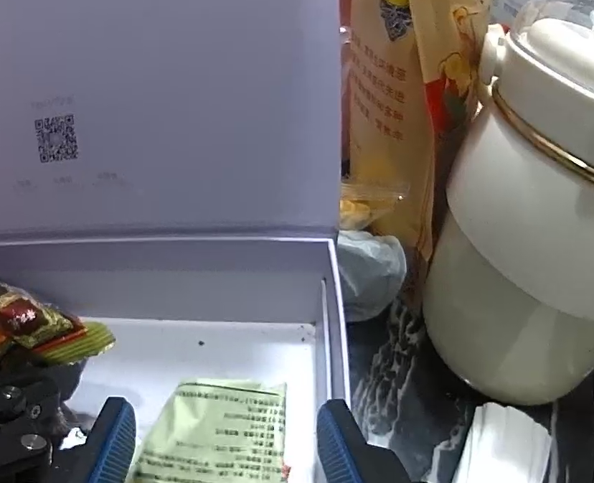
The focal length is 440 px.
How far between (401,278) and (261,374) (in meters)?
0.073

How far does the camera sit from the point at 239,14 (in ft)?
0.460

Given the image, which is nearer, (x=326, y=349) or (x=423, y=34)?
(x=423, y=34)

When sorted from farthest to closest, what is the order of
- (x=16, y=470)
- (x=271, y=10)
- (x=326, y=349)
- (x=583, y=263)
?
(x=326, y=349), (x=271, y=10), (x=583, y=263), (x=16, y=470)

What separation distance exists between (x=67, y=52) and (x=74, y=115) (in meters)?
0.026

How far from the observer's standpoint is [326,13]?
5.54 inches

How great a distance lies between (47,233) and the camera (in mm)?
171

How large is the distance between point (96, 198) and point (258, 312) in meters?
0.088

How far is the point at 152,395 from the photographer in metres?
0.177

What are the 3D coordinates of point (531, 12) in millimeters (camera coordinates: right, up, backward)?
(85, 81, -124)

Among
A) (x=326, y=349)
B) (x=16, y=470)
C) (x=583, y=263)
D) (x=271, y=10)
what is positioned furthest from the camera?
(x=326, y=349)

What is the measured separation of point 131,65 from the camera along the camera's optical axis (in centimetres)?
14.6

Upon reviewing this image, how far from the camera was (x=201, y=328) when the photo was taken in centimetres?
20.3

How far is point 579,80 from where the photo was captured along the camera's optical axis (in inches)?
3.88

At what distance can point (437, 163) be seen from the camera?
161mm

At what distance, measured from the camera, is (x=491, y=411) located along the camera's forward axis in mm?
157

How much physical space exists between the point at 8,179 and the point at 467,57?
0.189m

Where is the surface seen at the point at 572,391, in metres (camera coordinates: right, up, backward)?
(0.144, -0.070, -0.185)

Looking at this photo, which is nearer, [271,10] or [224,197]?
[271,10]

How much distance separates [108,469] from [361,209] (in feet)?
0.447

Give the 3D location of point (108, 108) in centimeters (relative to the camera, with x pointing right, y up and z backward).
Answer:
(-6.9, 5.2, -15.1)
